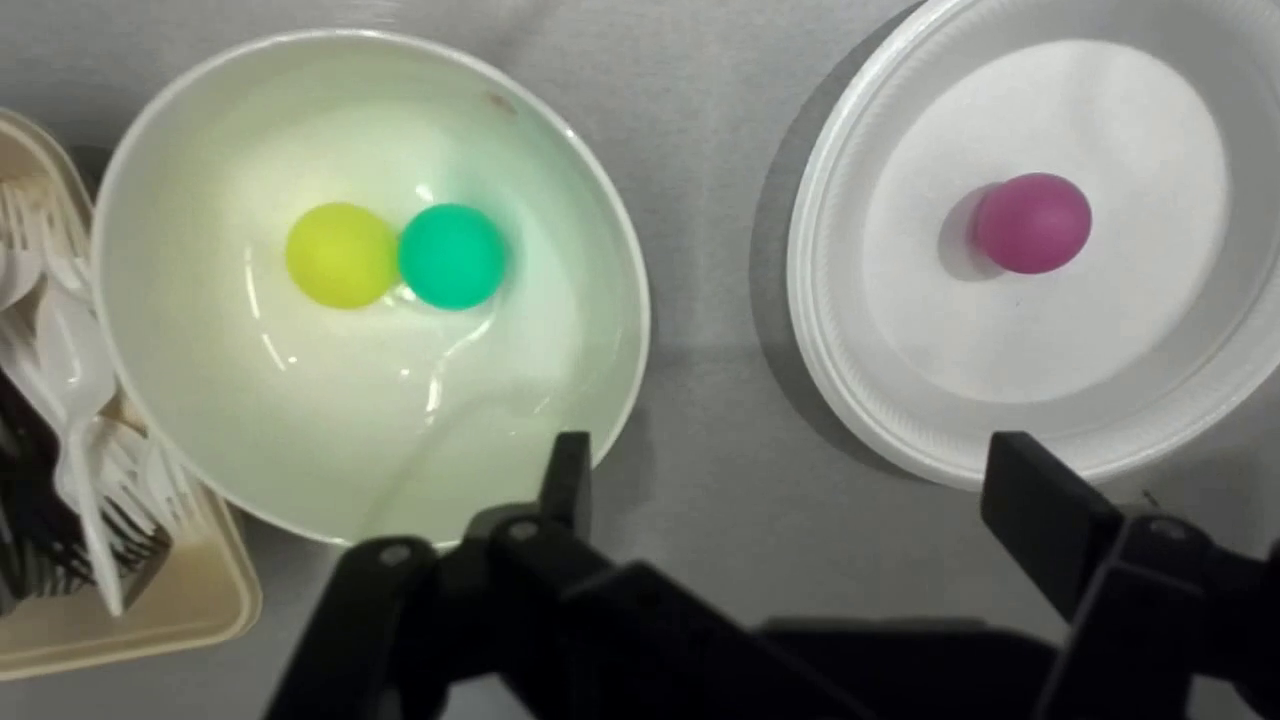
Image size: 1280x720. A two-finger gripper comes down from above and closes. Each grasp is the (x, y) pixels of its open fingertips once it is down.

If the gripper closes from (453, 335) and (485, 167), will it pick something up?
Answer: Yes

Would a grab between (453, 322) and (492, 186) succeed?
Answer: Yes

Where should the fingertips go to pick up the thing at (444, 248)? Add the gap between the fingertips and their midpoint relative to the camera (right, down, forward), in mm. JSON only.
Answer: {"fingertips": [[408, 184], [508, 313]], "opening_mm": 60, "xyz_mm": [-70, -43, 281]}

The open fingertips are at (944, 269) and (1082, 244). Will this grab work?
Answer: Yes

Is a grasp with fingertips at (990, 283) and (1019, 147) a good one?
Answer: Yes

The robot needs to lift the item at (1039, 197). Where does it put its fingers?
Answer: [[981, 286], [1046, 143]]

